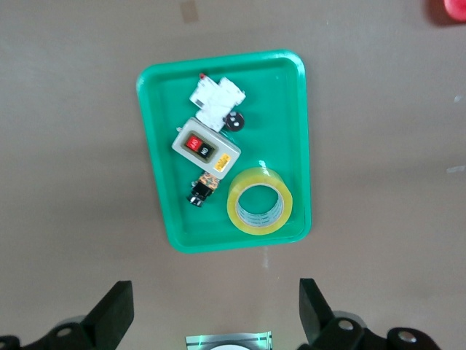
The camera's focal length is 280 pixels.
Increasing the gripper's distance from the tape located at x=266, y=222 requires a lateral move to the left.
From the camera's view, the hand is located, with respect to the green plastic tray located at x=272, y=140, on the left.
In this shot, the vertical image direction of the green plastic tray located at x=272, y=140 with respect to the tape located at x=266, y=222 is up.
